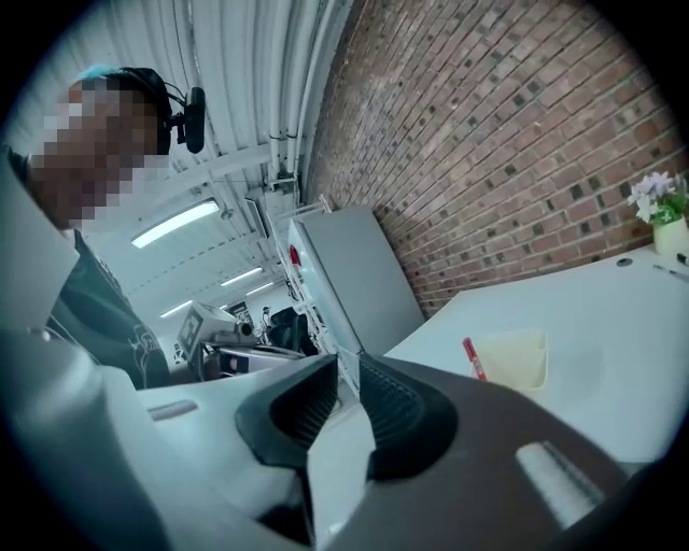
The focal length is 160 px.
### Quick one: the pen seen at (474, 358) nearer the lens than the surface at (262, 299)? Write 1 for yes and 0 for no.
1

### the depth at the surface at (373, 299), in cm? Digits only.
95.1

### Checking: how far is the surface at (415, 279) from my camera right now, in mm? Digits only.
1088

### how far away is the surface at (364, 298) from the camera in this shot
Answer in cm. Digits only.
93.5

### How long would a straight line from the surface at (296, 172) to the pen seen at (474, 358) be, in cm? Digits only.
223.7

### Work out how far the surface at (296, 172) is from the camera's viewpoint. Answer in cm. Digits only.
176.5

